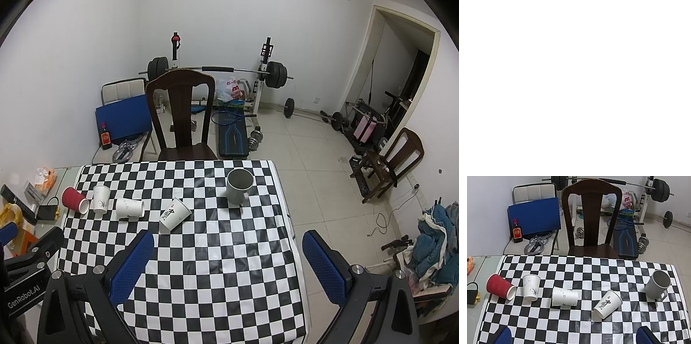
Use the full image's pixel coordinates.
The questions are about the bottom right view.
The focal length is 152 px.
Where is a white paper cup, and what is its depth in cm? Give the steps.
Location: (530, 287)
Endpoints: (531, 274), (531, 301)
Apparent size = 301 - 274 = 27 px
True size ≈ 10.3 cm
Depth = focal length × true size / apparent size = 152 × 10.3 / 27 = 58.0 cm
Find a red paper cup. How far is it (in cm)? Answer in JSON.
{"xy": [501, 286], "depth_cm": 53.8}
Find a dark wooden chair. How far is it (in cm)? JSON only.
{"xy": [591, 219], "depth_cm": 103.7}
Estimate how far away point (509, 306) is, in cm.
56.4
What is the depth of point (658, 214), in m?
2.15
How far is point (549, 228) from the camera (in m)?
1.25
